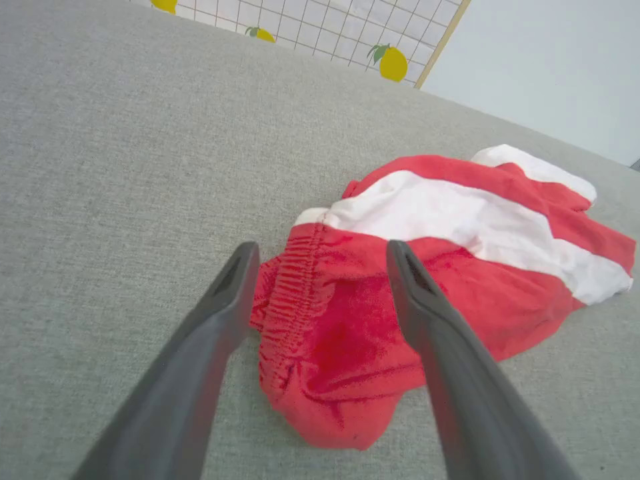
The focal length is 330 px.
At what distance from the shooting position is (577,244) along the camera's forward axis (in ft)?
0.71

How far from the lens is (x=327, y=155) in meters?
0.23

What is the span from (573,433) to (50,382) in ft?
0.84

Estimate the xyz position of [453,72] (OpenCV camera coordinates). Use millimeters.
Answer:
(415, -526, 1000)

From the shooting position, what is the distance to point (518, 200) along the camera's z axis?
0.19 meters

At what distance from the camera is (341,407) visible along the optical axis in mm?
134

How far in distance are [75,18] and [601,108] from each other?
150.0 cm

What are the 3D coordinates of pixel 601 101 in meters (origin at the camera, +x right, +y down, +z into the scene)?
(0.970, -0.480, 1.096)

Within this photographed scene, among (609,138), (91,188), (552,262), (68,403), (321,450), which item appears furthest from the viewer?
(609,138)

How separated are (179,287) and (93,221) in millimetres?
54

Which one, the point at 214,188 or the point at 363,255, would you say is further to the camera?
the point at 214,188

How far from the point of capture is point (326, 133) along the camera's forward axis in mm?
251

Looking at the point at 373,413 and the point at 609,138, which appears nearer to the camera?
the point at 373,413

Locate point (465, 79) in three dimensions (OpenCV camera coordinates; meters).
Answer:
(0.463, -0.514, 1.020)

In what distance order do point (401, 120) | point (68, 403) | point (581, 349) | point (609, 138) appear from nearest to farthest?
point (68, 403), point (581, 349), point (401, 120), point (609, 138)

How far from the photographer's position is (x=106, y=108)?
194 mm

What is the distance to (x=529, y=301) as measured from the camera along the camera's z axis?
0.17 metres

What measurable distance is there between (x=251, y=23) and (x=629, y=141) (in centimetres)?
145.6

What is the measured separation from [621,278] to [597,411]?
0.10m

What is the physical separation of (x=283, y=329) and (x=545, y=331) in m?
0.16

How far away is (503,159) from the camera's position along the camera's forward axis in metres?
0.25

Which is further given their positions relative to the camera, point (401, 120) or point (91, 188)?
point (401, 120)

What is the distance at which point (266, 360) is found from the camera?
0.13 meters
